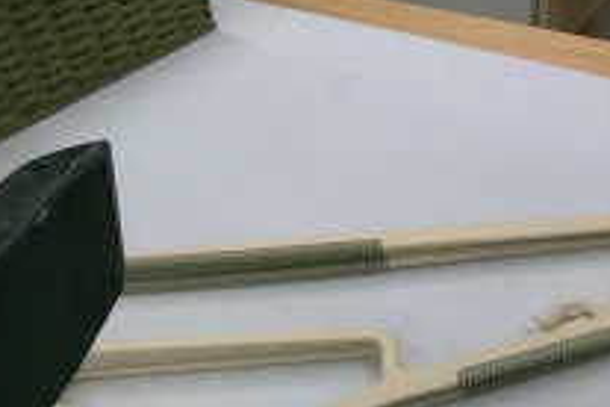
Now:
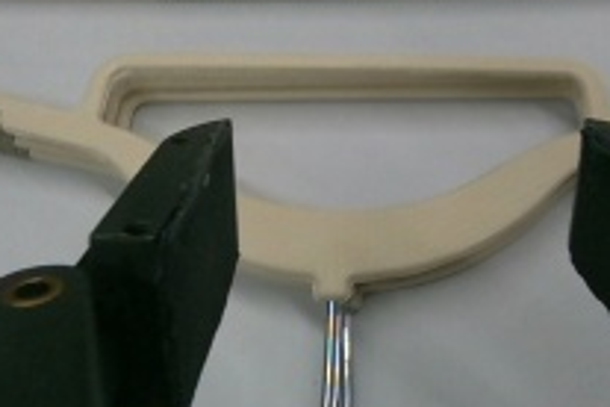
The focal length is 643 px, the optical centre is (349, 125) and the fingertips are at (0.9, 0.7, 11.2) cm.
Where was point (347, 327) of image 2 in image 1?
out of view
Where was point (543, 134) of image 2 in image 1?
[361, 384]
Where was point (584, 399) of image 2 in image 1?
out of view
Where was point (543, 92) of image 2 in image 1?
[361, 353]
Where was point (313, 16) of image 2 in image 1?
[208, 303]
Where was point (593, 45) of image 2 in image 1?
[406, 312]
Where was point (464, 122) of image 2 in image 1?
[302, 380]
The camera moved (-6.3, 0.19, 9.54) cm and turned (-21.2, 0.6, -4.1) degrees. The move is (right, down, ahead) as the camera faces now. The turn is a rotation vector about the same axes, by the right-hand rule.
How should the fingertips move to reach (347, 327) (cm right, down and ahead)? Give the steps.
In image 1: out of view, so can't triangulate
Estimated depth: about 16.2 cm
Right of the camera = (x - centre x) * depth / focal length = (347 - 349) * 16.2 / 643 = -0.1 cm
Down from the camera = (y - centre y) * depth / focal length = (327 - 125) * 16.2 / 643 = 5.1 cm
Offset = (right, down, depth) - fingertips = (-0.1, 5.1, 16.2) - (0.9, 0.7, 11.2) = (-1.0, 4.4, 5.0) cm
Between the fingers? no
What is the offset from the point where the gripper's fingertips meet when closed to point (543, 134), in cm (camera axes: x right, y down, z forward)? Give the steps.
In image 1: (361, 384)
Lens distortion: small
Corrected for the turn = (361, 384) rotated by (21.2, -0.6, 4.1) degrees = (345, 133)
Shift in x = 345 - 543 = -198 px
Pixels from centre = 345 - 349 = -4 px
Depth = (focal length * move right - pixels from centre * move ahead) / shift = (643 * (-6.3) - (-4) * 9.54) / (-198) = (-4050.9 - (-38.16)) / (-198) = -4012.74 / (-198) = 20.3 cm
Right of the camera = (x - centre x) * depth / focal length = (543 - 349) * 20.3 / 643 = 6.1 cm
Down from the camera = (y - centre y) * depth / focal length = (134 - 125) * 20.3 / 643 = 0.3 cm
Offset = (right, down, depth) - fingertips = (6.1, 0.3, 20.3) - (0.9, 0.7, 11.2) = (5.2, -0.4, 9.1) cm
Between the fingers? no
